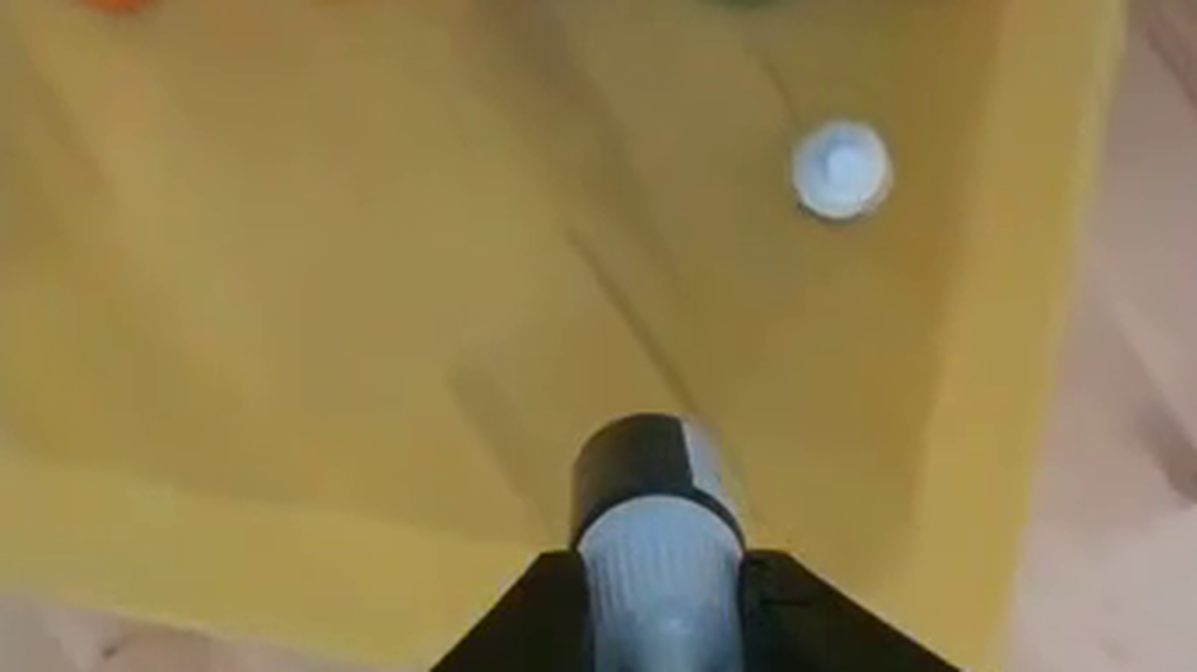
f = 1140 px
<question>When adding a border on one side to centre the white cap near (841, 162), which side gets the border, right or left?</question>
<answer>right</answer>
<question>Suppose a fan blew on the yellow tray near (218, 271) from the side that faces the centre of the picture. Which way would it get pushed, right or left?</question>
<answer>left</answer>
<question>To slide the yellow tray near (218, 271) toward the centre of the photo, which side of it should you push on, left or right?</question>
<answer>left</answer>
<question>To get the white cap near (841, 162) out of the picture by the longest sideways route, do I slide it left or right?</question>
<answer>left</answer>
